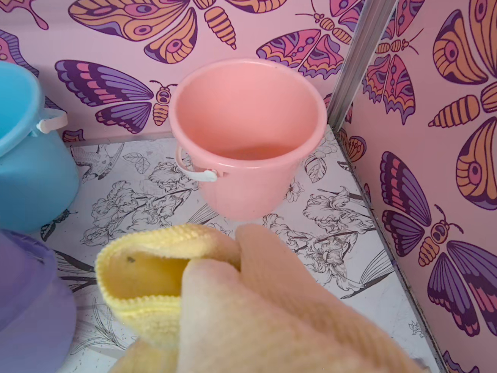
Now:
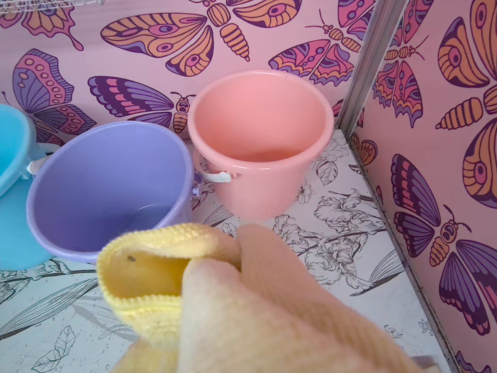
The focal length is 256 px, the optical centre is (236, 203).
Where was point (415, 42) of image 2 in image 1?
[409, 35]
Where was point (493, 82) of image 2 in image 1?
[491, 79]
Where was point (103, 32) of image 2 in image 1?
[72, 9]
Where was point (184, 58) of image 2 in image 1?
[164, 43]
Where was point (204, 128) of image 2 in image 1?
[186, 121]
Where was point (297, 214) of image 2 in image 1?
[285, 213]
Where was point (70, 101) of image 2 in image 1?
hidden
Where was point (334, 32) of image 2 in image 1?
[325, 21]
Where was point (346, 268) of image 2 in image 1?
[337, 270]
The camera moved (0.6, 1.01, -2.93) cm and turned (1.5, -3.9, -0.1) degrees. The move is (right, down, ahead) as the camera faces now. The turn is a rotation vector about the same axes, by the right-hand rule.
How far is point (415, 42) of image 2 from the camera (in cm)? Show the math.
In image 1: (409, 35)
Lens distortion: small, but non-square pixels can throw off triangulation
Depth ≈ 41.9 cm
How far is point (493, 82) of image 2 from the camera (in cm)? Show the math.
In image 1: (491, 79)
Lens distortion: small, but non-square pixels can throw off triangulation
Depth ≈ 30.7 cm
